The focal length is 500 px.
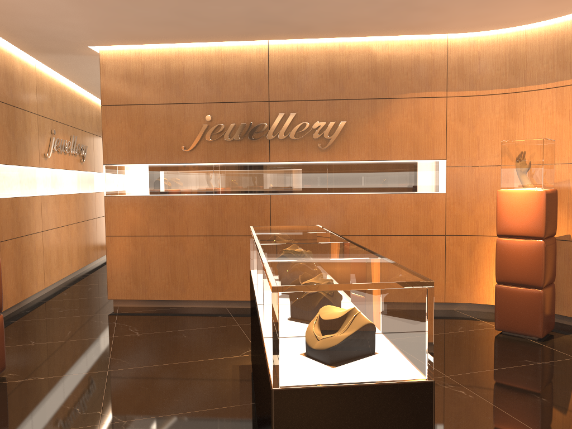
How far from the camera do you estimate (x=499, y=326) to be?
5.13m

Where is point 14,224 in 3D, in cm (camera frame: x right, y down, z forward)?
(-341, 13, 622)

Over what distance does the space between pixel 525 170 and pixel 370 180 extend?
1775 millimetres

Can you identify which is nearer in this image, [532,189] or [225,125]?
[532,189]

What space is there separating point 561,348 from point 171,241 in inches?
176

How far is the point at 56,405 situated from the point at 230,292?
2901mm

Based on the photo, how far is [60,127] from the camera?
7.95 m

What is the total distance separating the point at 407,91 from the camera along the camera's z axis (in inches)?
235

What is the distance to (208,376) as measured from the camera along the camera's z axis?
13.4ft

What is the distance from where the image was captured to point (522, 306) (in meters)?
4.97

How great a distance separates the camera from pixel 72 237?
27.7 feet

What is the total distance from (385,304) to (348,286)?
0.51ft

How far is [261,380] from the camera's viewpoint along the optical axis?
2.53 metres

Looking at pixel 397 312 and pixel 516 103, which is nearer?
pixel 397 312

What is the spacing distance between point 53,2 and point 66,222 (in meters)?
4.31

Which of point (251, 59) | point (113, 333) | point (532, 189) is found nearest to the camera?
point (532, 189)

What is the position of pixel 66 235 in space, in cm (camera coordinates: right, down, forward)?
(-361, 34, 813)

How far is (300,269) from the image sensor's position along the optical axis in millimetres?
2093

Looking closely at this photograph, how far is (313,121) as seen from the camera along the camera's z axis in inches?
239

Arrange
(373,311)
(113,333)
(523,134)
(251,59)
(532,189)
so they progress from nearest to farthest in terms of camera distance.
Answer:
(373,311) → (532,189) → (113,333) → (523,134) → (251,59)

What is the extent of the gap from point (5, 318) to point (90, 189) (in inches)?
158

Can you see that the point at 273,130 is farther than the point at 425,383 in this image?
Yes

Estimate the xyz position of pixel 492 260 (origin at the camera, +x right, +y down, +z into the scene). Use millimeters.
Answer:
(2464, 550, 5914)
